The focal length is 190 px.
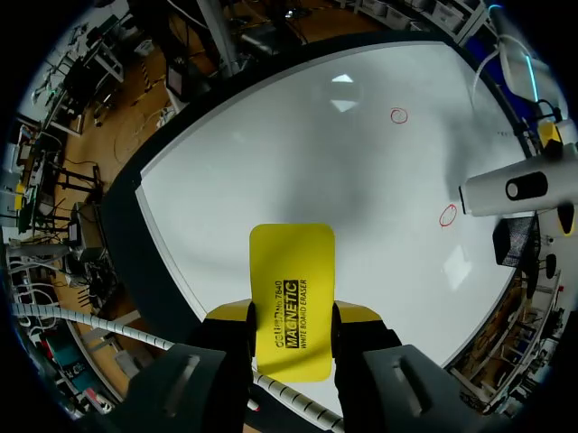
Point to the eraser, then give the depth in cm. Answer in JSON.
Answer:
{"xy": [292, 293], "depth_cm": 9.3}

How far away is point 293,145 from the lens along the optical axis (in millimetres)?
217

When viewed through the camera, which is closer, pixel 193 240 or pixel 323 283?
pixel 323 283

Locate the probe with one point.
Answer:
(510, 188)

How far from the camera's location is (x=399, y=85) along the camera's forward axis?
21.9 cm

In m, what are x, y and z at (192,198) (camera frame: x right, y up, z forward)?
(-0.127, 0.027, 0.217)

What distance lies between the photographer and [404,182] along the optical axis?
21.1cm

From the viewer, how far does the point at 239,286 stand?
0.687 feet

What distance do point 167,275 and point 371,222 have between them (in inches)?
10.83

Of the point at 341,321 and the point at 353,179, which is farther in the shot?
the point at 353,179

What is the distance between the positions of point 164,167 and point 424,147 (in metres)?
0.376

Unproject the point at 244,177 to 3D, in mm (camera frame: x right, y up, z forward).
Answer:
(-58, 51, 216)

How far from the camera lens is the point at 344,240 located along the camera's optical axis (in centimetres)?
20.9

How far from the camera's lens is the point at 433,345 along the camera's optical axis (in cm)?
19.5

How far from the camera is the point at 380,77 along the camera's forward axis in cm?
22.0

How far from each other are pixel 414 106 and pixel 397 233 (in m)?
0.206

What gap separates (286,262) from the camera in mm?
95

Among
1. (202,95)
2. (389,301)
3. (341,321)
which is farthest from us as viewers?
(202,95)

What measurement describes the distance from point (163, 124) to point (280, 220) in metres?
1.389
